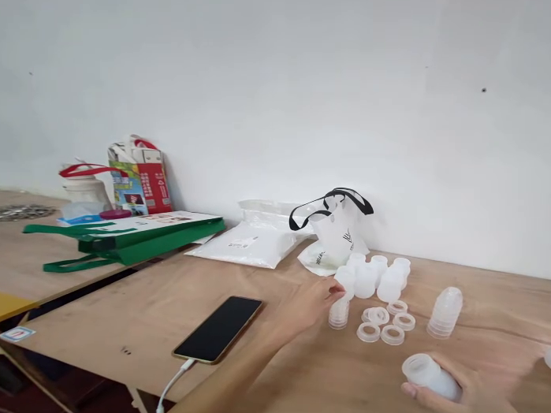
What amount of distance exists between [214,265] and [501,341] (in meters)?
0.697

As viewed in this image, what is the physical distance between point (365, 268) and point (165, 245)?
0.590 meters

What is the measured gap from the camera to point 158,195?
3.327ft

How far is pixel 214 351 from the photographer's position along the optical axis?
0.423 meters

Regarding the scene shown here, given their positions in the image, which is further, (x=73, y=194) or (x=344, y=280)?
(x=73, y=194)

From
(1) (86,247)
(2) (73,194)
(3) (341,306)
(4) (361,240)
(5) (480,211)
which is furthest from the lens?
(2) (73,194)

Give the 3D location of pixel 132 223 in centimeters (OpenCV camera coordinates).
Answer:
(-38.9, 7.3, 85.0)

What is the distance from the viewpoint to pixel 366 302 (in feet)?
1.642

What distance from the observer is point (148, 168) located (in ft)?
3.267

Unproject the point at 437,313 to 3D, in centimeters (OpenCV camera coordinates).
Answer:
(29.0, 25.8, 37.7)

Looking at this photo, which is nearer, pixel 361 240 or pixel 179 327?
pixel 179 327

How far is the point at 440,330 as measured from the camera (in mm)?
378

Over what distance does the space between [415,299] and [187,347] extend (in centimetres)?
47.0

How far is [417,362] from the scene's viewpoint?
246 mm

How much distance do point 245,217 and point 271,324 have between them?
671mm

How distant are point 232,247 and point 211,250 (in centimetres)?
5.8

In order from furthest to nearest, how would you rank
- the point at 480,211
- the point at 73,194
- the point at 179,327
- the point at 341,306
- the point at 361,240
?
the point at 73,194 > the point at 361,240 > the point at 480,211 > the point at 179,327 > the point at 341,306

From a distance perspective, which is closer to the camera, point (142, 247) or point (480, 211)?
point (480, 211)

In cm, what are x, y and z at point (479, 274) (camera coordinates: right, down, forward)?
(56.8, 25.1, 56.9)

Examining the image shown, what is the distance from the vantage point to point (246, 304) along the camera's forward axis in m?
0.529

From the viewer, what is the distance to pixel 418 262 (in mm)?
699

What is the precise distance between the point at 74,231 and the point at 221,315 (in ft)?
1.589

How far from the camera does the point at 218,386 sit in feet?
0.911
